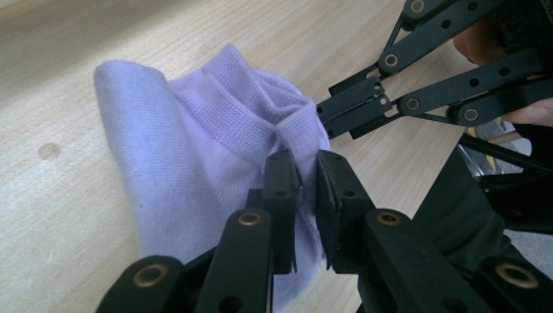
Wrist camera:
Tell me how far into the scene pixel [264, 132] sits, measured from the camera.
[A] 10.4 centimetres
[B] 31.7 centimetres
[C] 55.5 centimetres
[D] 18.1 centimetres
A
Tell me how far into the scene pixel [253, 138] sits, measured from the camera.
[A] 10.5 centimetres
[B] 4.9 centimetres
A
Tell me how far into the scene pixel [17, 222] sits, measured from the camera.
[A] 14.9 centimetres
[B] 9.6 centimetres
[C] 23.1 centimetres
B
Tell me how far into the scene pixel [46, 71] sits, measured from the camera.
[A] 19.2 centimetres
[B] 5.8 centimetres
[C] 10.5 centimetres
C
